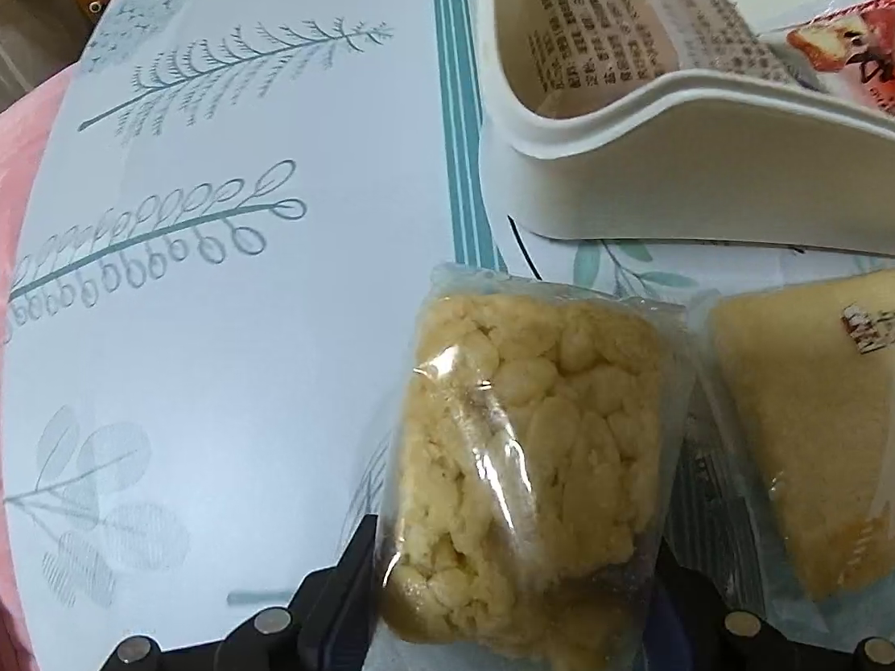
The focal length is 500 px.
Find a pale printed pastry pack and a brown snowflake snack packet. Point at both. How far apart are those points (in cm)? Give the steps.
Pale printed pastry pack: pixel (872, 392), depth ≈ 10.8 cm
Brown snowflake snack packet: pixel (546, 399), depth ≈ 9.7 cm
Gap across the image ≈ 9.3 cm
Depth gap = 10.8 - 9.7 = 1.1 cm
Total distance = sqrt(gap across the image^2 + depth gap^2) = sqrt(9.3^2 + 1.1^2) = 9.4 cm
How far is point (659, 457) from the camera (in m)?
0.101
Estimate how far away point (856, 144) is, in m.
0.080
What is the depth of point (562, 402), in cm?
9.8
